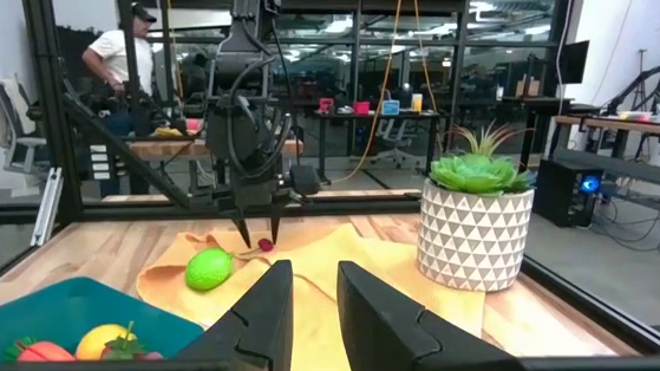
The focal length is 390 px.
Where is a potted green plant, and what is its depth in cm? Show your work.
Position in the image: (476, 204)
Opposite edges: (423, 197), (529, 215)
Span in pixels = √((529 - 423)² + (215 - 197)²) = 108 px
Real span ≈ 12.5 cm
Distance = focal length × real span / span in pixels = 390 × 12.5 / 108 = 45.1 cm
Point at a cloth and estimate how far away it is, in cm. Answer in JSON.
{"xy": [319, 247], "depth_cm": 57.4}
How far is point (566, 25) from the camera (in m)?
3.649
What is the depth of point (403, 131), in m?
4.892
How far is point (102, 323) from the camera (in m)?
0.372
